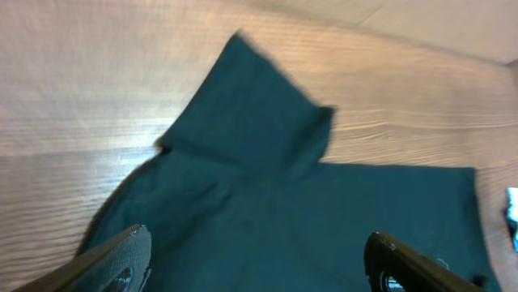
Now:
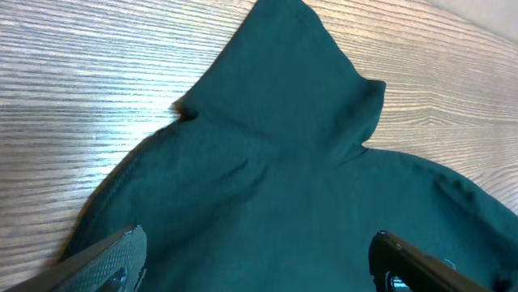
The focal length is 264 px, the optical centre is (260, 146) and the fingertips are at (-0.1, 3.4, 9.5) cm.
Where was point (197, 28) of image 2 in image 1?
[172, 82]
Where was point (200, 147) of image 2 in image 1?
[177, 173]
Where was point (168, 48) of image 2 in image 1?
[150, 99]
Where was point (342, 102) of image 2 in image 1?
[299, 127]
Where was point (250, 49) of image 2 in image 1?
[216, 93]
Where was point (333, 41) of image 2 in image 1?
[287, 79]
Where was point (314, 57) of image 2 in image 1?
[271, 94]
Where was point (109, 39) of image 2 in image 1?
[105, 97]
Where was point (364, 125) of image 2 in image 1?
[320, 144]
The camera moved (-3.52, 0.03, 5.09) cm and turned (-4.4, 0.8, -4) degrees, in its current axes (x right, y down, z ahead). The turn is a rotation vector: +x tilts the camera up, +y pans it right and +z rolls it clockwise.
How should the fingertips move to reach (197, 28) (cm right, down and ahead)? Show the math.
In image 1: (172, 82)
Lens distortion: small
With the camera's turn undone = (172, 82) rotated by (4.4, -0.8, 4) degrees = (171, 53)
Shift in x = 171 - 197 = -26 px
Pixels from centre = 171 - 260 = -89 px
Depth = (focal length * move right - pixels from centre * move ahead) / shift = (264 * (-3.52) - (-89) * 5.09) / (-26) = (-929.28 - (-453.01)) / (-26) = -476.27 / (-26) = 18.3 cm
Right of the camera = (x - centre x) * depth / focal length = (197 - 260) * 18.3 / 264 = -4.4 cm
Down from the camera = (y - centre y) * depth / focal length = (28 - 146) * 18.3 / 264 = -8.2 cm
Offset = (right, down, depth) - fingertips = (-4.4, -8.2, 18.3) - (-0.1, 3.4, 9.5) = (-4.3, -11.6, 8.8) cm
Would closing now pinch that exact spot? no
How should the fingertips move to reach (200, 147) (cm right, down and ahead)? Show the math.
In image 1: (177, 173)
Lens distortion: small
With the camera's turn undone = (177, 173) rotated by (4.4, -0.8, 4) degrees = (172, 147)
Shift in x = 172 - 200 = -28 px
Pixels from centre = 172 - 260 = -88 px
Depth = (focal length * move right - pixels from centre * move ahead) / shift = (264 * (-3.52) - (-88) * 5.09) / (-28) = (-929.28 - (-447.92)) / (-28) = -481.36 / (-28) = 17.2 cm
Right of the camera = (x - centre x) * depth / focal length = (200 - 260) * 17.2 / 264 = -3.9 cm
Down from the camera = (y - centre y) * depth / focal length = (147 - 146) * 17.2 / 264 = 0.1 cm
Offset = (right, down, depth) - fingertips = (-3.9, 0.1, 17.2) - (-0.1, 3.4, 9.5) = (-3.8, -3.3, 7.7) cm
Would closing now pinch that exact spot? no
